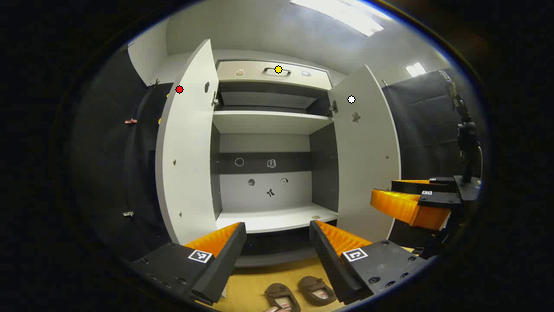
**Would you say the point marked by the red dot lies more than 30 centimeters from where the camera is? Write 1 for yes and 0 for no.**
0

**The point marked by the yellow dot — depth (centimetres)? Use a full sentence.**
The depth of the point marked by the yellow dot is 50.2 centimeters.

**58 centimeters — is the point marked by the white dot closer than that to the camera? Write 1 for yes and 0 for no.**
1

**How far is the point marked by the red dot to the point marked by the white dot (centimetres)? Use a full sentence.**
Measured in 3D, the distance from the point marked by the red dot to the point marked by the white dot is 50.6 centimeters.

